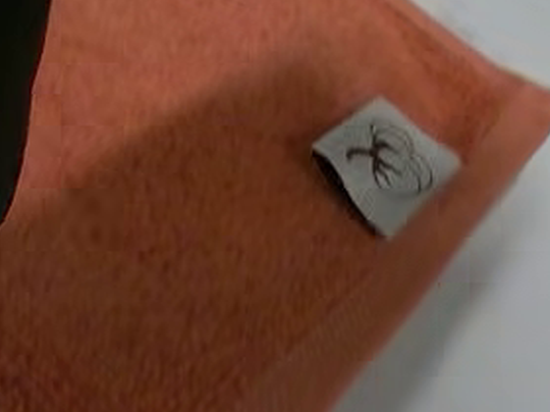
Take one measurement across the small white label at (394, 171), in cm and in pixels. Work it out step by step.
Real size ≈ 3.5 cm
Endpoints: (343, 121), (423, 200)
Size in pixels = √((423 − 343)² + (200 − 121)²) = 112 px
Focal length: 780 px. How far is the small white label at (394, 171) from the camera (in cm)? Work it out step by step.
Depth = focal length × real size / size in pixels = 780 × 3.5 / 112 = 24.4 cm
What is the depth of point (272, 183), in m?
0.22
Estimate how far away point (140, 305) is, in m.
0.18
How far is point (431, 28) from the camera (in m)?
0.30
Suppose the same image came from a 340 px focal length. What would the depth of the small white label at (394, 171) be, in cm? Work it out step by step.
Depth = focal length × real size / size in pixels = 340 × 3.5 / 112 = 10.6 cm
